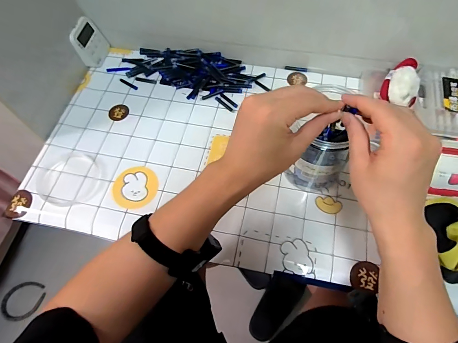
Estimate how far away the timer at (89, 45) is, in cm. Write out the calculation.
Endpoints: (75, 24), (103, 62)
Actual span ~ 9.9 cm
Span in pixels = sqrt((103 - 75)**2 + (62 - 24)**2) = 47 px
Focal length ~ 300 px
Distance from the camera = focal length * actual span / span in pixels = 300 * 9.9 / 47 = 63.2 cm
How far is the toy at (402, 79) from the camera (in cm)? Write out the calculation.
Endpoints: (407, 58), (407, 107)
Actual span ~ 8.8 cm
Span in pixels = 107 - 58 = 49 px
Distance from the camera = focal length * actual span / span in pixels = 300 * 8.8 / 49 = 53.9 cm
